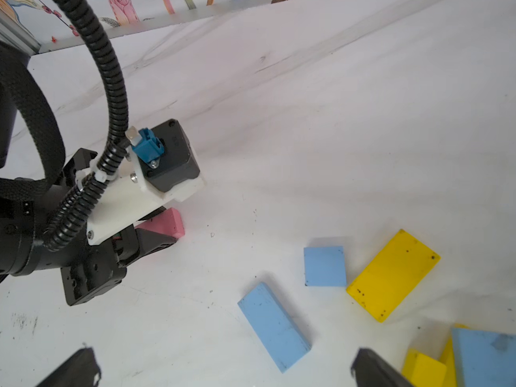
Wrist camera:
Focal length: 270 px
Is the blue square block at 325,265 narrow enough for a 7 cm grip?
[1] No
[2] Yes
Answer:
2
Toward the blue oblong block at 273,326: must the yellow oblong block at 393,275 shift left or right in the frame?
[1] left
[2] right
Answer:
1
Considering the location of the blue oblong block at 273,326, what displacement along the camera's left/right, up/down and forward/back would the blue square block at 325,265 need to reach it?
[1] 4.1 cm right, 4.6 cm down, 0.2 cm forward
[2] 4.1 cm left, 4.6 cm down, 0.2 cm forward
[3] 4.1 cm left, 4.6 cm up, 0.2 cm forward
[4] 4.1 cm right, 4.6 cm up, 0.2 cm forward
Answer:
2
